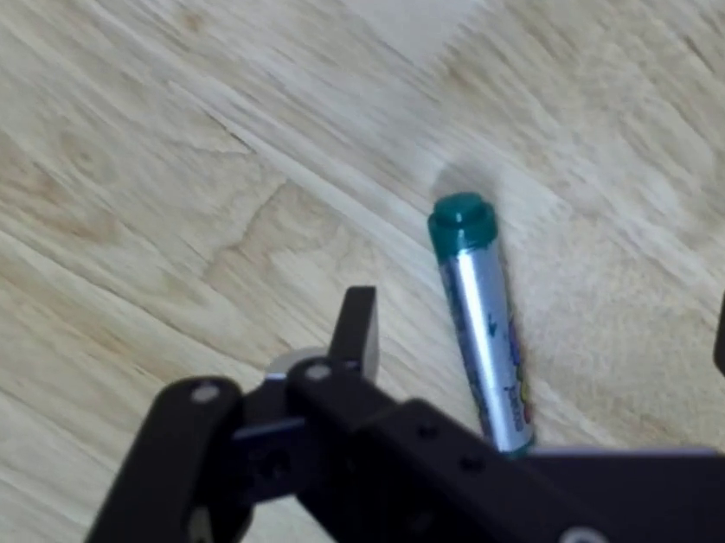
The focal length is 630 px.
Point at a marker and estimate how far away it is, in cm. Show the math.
Pixel: (461, 220)
Edges: (456, 330), (511, 320)
Size in the image = √((511 - 456)² + (330 - 320)²) = 56 px
Real size ≈ 1.6 cm
Distance from the camera = focal length × real size / size in the image = 630 × 1.6 / 56 = 18.0 cm
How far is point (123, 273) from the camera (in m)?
0.21
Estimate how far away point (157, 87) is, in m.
0.18
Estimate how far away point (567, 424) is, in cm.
21.9
